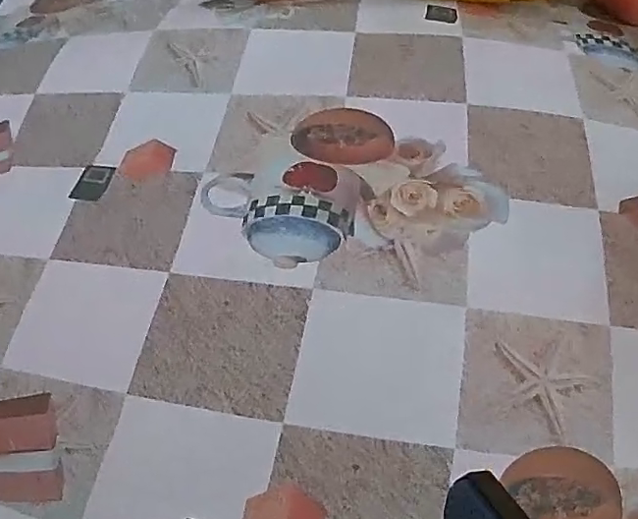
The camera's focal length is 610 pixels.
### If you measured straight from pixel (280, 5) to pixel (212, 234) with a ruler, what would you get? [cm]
Roughly 19.4 centimetres in a straight line.

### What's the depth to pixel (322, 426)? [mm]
I'd estimate 224 millimetres.

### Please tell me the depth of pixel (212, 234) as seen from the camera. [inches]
The camera is 11.1 inches from pixel (212, 234).

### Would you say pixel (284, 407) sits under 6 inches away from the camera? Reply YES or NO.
NO

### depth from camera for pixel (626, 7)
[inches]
Maybe 13.7 inches.

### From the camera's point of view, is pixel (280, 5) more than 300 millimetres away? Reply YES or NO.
YES

